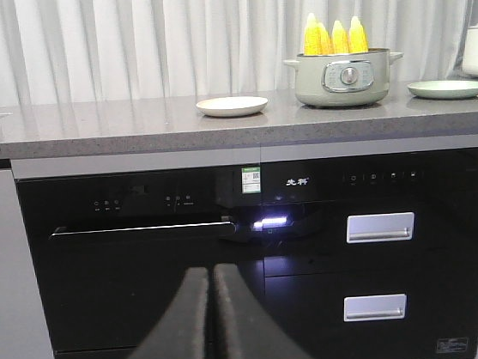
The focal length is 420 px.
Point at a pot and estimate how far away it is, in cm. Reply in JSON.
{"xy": [353, 79], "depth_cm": 103.2}
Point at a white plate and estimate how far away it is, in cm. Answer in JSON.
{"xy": [437, 89], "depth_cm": 110.2}
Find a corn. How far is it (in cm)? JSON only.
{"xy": [357, 33], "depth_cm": 116.5}
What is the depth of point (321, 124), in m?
0.97
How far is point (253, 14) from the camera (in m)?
1.48
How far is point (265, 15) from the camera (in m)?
1.49
